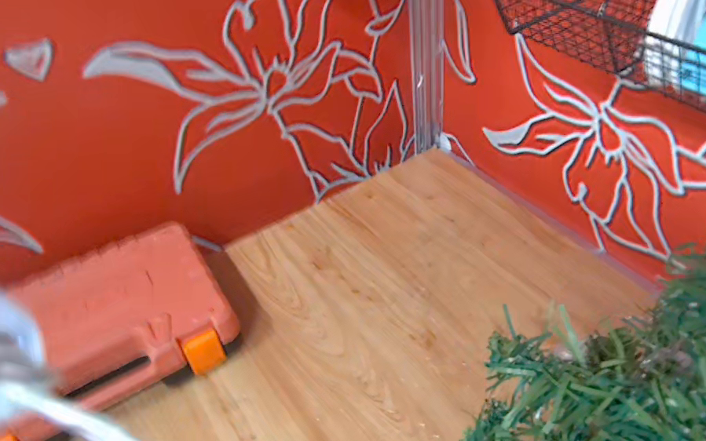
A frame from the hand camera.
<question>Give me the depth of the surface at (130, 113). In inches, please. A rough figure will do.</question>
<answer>About 26 in.</answer>
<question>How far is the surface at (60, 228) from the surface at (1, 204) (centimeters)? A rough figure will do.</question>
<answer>~6 cm</answer>
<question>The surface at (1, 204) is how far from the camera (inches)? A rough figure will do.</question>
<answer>Roughly 24 in.</answer>
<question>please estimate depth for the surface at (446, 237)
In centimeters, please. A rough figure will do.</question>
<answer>Looks like 70 cm.</answer>
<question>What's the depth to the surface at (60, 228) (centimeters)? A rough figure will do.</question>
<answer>Around 66 cm.</answer>
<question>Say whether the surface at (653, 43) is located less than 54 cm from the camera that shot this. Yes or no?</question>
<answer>Yes</answer>
